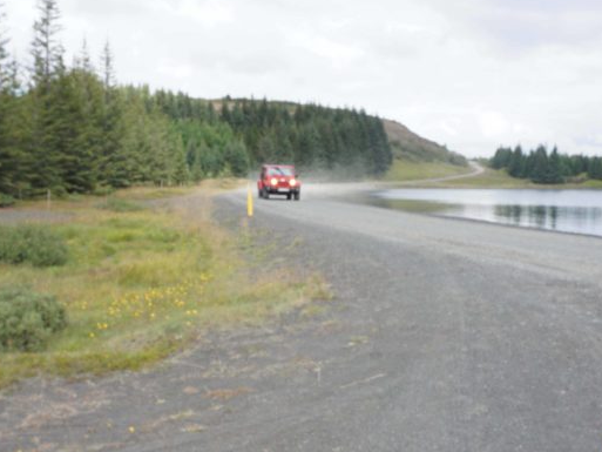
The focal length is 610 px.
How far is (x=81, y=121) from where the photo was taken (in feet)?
169

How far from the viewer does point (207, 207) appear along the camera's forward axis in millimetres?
35739

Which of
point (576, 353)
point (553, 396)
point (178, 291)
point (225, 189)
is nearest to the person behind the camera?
point (553, 396)

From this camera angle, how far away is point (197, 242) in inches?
729

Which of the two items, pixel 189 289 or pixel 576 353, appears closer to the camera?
pixel 576 353

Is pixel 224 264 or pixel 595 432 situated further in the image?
pixel 224 264

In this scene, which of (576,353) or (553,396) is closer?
(553,396)

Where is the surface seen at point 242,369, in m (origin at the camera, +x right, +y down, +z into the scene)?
(-0.55, 1.39, 5.95)

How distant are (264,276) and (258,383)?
6.12 m

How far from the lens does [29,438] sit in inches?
172

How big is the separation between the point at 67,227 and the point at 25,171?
82.8 ft

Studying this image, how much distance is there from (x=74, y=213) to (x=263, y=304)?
1100 inches

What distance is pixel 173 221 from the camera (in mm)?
25619

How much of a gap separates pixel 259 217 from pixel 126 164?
38846 millimetres

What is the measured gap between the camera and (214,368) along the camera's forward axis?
6019 mm

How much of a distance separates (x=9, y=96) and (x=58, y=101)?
423 centimetres

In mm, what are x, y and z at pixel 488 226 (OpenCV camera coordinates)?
(7267, 9, 23039)

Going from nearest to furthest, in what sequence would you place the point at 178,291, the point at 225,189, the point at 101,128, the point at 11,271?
the point at 178,291 → the point at 11,271 → the point at 101,128 → the point at 225,189

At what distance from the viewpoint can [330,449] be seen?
4.05 metres

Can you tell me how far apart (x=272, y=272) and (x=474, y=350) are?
6.25 meters

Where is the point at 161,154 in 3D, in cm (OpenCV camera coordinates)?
(-1650, -851, 7474)

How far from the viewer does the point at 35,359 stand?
6.22 metres

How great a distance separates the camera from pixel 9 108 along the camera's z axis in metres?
45.4
